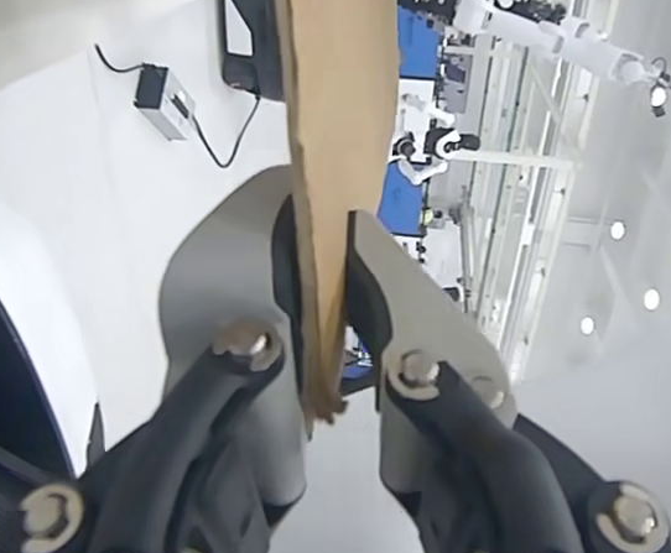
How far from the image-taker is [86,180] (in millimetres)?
1500

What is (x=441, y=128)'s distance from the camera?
522.2 centimetres

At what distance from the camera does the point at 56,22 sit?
0.303 metres

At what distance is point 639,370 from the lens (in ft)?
1.544

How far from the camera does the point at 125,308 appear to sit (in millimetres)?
1826

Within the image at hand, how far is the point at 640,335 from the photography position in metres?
0.502

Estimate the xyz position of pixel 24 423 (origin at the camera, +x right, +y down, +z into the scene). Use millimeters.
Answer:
(-402, 190, 776)

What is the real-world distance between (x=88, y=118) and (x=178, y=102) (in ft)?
1.193

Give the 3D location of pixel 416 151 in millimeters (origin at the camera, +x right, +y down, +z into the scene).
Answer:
(740, -1131, 5274)

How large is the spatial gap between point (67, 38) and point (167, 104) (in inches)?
57.97

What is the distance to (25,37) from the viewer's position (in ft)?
0.923

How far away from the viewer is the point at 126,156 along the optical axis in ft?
5.538

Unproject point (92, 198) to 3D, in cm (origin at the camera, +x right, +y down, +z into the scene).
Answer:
(-64.3, -20.6, 154.9)

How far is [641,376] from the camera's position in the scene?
1.530 feet
